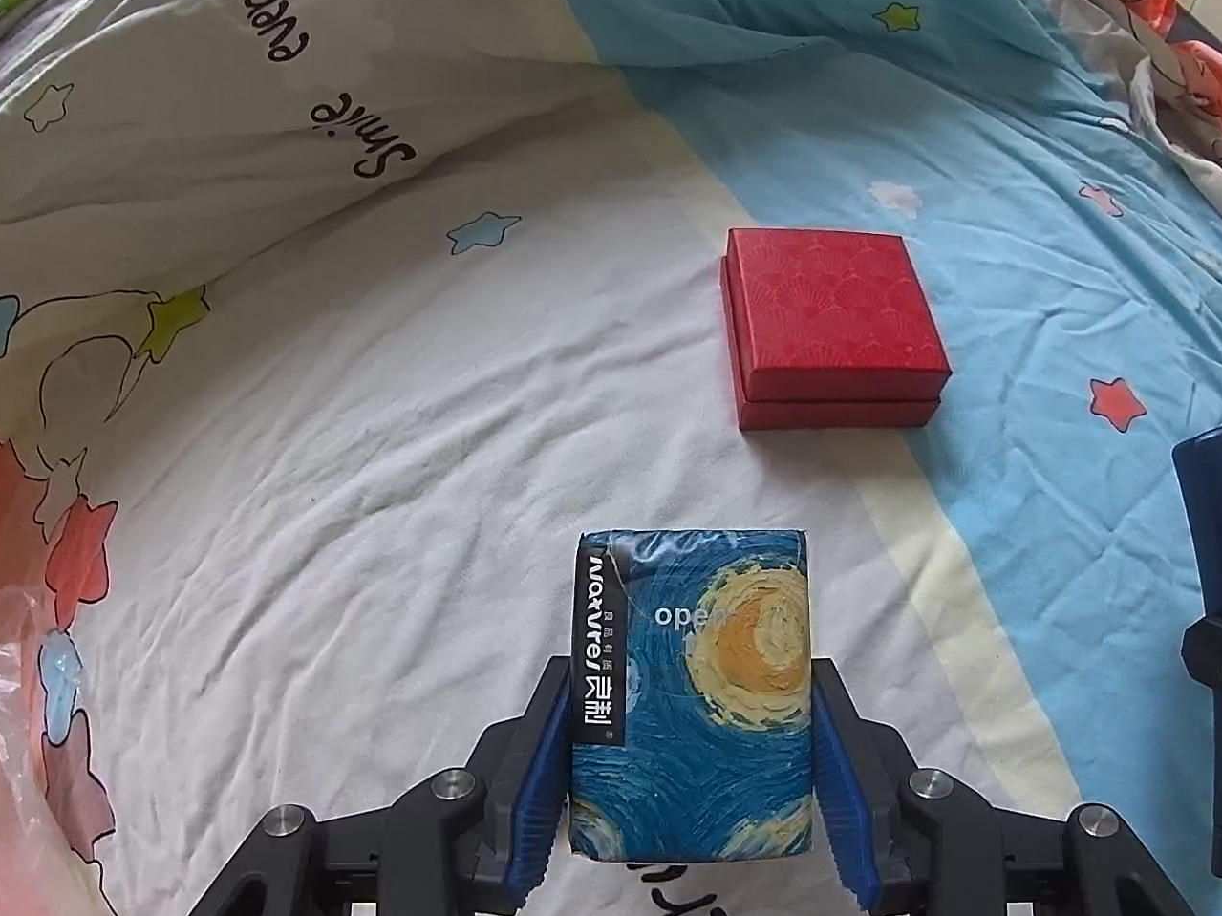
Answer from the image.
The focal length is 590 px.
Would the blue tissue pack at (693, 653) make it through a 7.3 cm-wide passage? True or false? true
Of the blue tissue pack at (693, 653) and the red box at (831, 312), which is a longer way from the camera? the red box
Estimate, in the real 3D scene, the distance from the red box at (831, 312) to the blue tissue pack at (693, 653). ~13 cm
